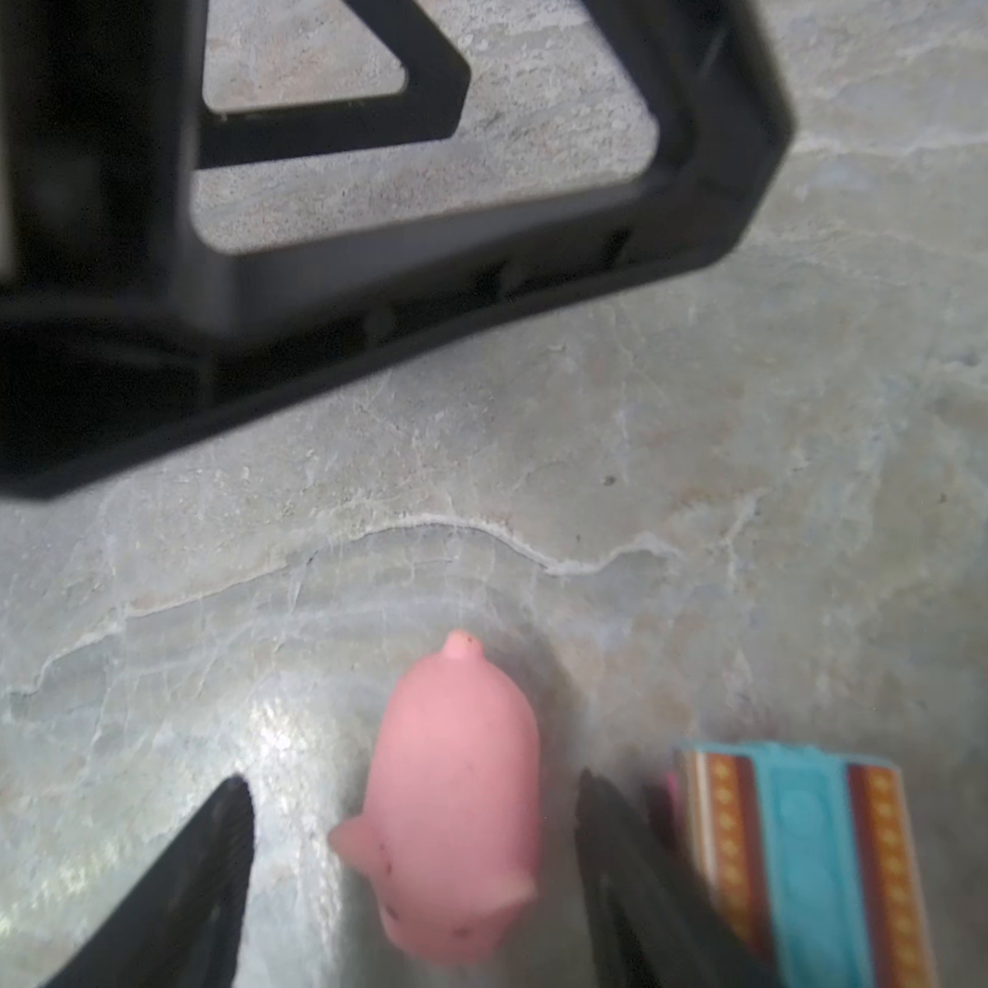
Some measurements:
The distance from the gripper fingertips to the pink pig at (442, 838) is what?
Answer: 0.4 inches
